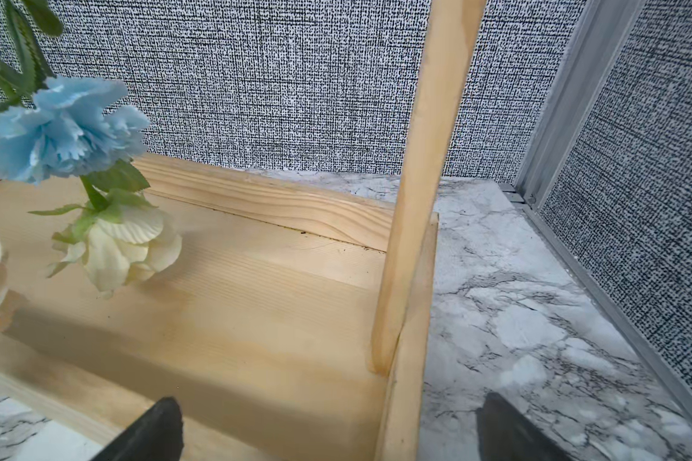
Q1. Estimate the camera's range to the blue bloom near (22, 144). Answer in mm. Roughly is fine.
A1. 142

Q2. I'm trying to aim at the blue bloom near (22, 144) — tell me the sideways and up/down shift. Answer in mm. Roughly is fine.
A2. 145 to the left; 64 up

